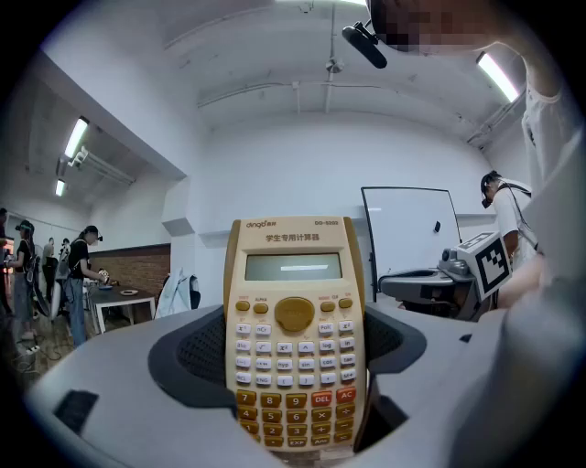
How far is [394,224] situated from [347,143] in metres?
1.096

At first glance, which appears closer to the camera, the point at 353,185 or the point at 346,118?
the point at 353,185

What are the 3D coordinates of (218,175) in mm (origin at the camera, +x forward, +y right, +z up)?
(1521, -928, 726)

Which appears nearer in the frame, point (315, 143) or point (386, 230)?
point (386, 230)

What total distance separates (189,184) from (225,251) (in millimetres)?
913

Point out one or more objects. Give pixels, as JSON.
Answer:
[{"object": "calculator", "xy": [294, 320]}]

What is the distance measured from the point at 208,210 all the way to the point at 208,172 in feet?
1.872

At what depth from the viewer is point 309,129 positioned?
1.531 meters

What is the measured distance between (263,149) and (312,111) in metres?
0.983

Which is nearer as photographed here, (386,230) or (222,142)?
(386,230)

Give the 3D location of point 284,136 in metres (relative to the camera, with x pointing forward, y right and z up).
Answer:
(1.539, -0.111, 1.229)

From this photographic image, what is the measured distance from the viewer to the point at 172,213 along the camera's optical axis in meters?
1.275

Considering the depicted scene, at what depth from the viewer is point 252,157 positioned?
1515mm

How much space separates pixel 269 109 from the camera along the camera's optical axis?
1572 millimetres

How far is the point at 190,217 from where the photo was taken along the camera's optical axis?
4.313 feet

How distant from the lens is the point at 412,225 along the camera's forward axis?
1.025 metres

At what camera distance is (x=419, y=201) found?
1.060 m

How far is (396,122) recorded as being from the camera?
146.7 cm
